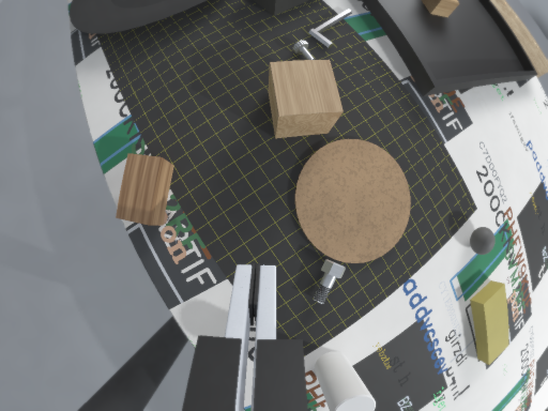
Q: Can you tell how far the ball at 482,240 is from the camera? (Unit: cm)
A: That's 17.9 centimeters.
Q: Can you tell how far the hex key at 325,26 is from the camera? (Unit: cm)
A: That's 20.5 centimeters.
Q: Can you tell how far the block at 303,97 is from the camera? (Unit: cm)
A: That's 15.7 centimeters.
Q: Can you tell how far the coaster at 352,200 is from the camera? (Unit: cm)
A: That's 19.5 centimeters.
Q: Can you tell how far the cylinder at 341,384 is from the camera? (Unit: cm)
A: That's 13.9 centimeters.
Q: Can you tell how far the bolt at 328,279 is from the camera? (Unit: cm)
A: That's 18.1 centimeters.
